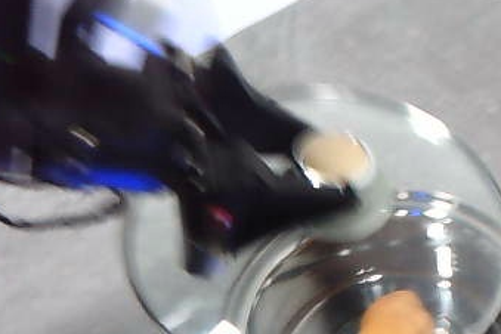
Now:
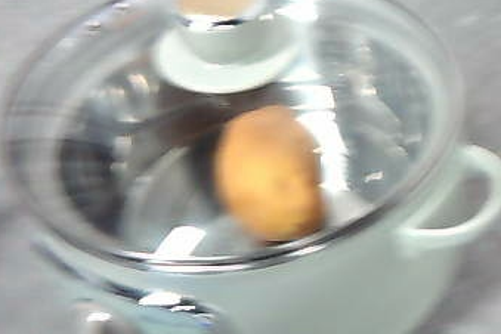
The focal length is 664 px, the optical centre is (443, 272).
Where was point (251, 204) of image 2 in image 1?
out of view
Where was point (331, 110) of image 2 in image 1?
[450, 291]
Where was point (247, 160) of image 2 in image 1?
out of view
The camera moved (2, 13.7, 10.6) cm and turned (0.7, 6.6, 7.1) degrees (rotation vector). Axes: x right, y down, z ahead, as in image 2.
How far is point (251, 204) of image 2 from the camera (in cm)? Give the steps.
Same point in image 1: out of view, so can't triangulate
Depth ~ 38.6 cm
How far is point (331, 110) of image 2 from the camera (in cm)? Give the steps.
Same point in image 1: (450, 291)
Lens distortion: small
Corrected for the turn = (450, 291) rotated by (-0.7, -6.6, -7.1) degrees = (376, 303)
Parallax in y = 303 - 110 = 193 px
Pixels from centre = 303 - 272 = 31 px
Depth = (focal length * move down - pixels from centre * move ahead) / parallax = (664 * 13.7 - 31 * 10.6) / 193 = (9096.8 - 328.6) / 193 = 8768.2 / 193 = 45.4 cm
